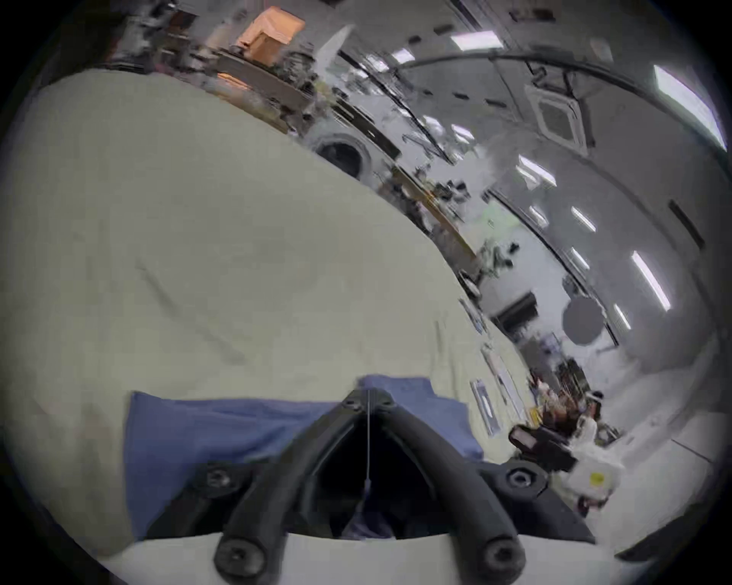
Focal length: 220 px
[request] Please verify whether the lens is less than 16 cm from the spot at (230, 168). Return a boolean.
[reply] False
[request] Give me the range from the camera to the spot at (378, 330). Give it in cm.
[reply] 33.6 cm
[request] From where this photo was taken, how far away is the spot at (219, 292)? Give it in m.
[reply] 0.179 m
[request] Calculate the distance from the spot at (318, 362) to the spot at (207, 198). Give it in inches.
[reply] 10.1 in
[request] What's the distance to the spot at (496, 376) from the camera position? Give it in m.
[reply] 0.634 m
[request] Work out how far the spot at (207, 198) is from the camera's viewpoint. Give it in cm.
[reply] 22.3 cm
